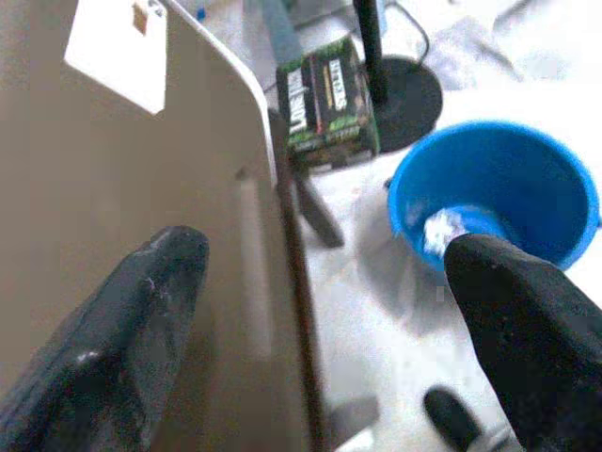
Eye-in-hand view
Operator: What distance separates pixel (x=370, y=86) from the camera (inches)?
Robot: about 33.9 inches
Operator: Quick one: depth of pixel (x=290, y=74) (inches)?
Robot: about 33.5 inches
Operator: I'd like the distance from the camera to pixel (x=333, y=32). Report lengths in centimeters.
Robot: about 106.2 centimeters
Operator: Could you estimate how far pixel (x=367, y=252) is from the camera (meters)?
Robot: about 0.807 meters
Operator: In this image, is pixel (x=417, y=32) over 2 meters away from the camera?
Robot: no
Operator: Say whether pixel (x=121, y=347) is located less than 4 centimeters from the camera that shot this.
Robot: no
